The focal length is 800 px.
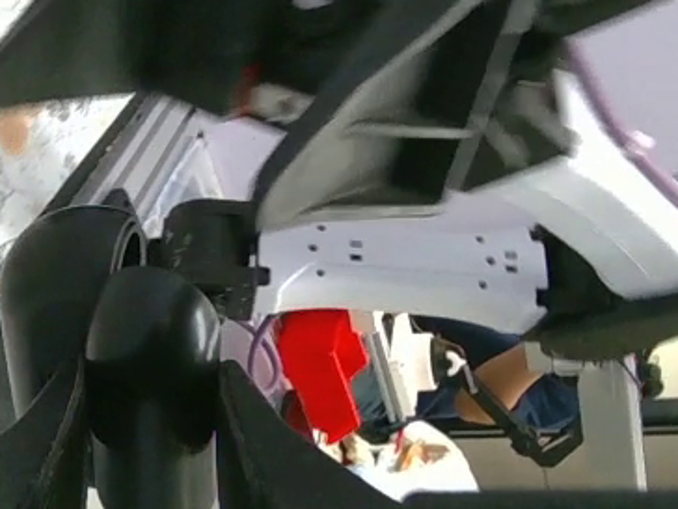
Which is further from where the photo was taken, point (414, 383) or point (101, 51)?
point (414, 383)

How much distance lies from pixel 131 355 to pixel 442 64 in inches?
5.50

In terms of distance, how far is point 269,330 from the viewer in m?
1.00

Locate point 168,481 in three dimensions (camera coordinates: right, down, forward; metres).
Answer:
(-0.030, 0.040, 0.139)

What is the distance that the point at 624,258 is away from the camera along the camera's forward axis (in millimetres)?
500

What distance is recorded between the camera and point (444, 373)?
1.62 metres

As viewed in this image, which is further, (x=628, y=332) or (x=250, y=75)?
(x=628, y=332)

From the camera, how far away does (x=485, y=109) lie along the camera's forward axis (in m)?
0.24

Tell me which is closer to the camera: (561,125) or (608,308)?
(561,125)

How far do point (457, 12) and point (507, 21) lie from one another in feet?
0.07

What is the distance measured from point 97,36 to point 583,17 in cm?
18.3

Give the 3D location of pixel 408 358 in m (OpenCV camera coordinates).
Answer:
(0.124, 0.200, 1.589)

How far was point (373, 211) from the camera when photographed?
0.738ft

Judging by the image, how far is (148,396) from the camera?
5.03 inches

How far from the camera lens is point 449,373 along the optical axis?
63.97 inches

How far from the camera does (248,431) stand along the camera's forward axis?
0.342 ft

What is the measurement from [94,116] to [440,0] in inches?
20.03

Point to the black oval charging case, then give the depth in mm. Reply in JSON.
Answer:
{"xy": [149, 394], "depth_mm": 128}
